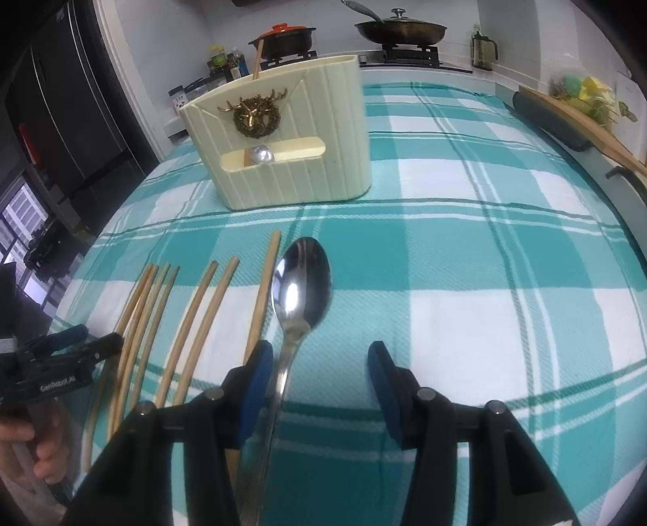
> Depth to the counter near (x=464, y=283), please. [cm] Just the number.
14.6
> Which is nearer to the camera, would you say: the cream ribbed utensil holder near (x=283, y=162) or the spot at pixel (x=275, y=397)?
spot at pixel (x=275, y=397)
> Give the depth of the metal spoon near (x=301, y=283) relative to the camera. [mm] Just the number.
144
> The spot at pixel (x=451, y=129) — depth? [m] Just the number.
0.285
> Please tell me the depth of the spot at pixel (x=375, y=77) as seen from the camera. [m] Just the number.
0.454
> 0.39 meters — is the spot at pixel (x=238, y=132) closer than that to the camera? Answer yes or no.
Yes
